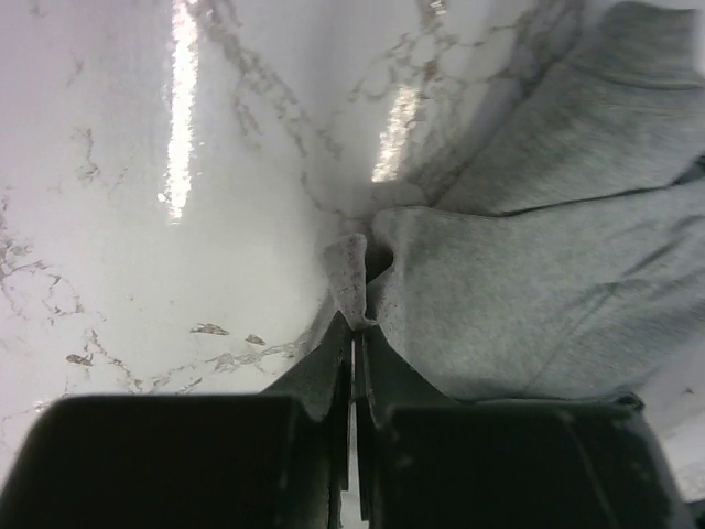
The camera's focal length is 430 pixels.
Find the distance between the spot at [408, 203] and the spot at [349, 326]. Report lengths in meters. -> 0.061 m
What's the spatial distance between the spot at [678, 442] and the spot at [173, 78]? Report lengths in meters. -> 0.395 m
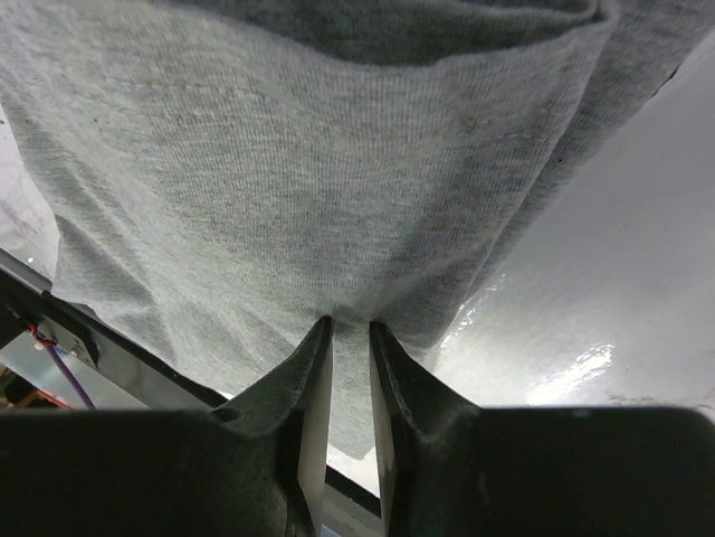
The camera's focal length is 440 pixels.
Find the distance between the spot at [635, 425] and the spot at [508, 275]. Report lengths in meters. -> 0.093 m
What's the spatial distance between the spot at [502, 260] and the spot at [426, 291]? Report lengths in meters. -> 0.022 m
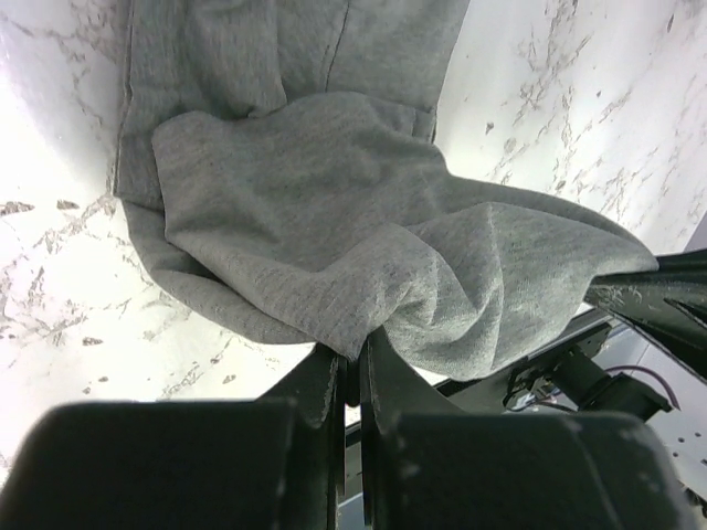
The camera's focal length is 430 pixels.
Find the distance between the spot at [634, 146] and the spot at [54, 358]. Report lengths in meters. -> 0.522 m
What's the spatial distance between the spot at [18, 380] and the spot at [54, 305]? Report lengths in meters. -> 0.056 m
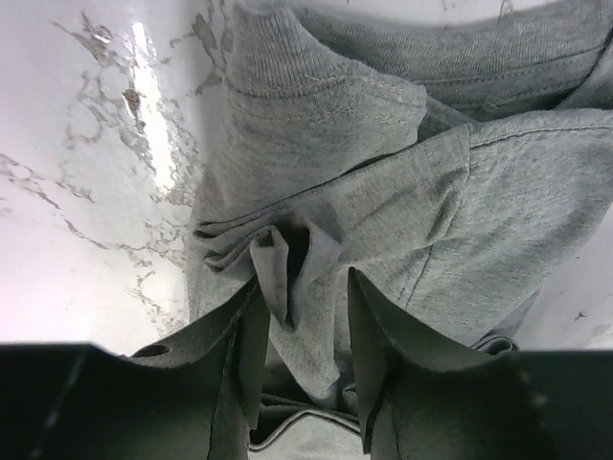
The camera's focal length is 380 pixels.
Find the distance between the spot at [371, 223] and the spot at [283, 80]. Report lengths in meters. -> 0.062 m
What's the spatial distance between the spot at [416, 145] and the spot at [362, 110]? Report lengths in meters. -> 0.026 m
